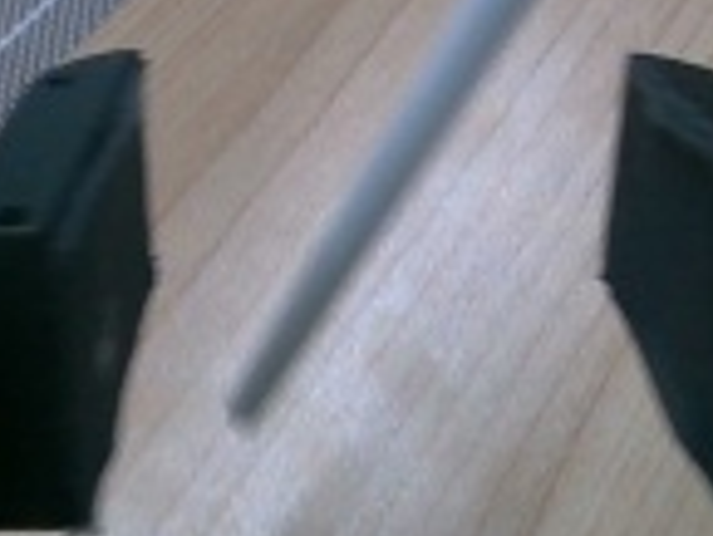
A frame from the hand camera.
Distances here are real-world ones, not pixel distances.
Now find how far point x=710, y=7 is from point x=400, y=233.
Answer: 2.9 inches
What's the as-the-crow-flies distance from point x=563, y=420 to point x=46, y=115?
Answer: 3.7 inches
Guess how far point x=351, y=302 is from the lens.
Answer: 6.7 inches
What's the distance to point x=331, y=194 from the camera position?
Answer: 7.1 inches
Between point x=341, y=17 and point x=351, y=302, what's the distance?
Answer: 2.3 inches
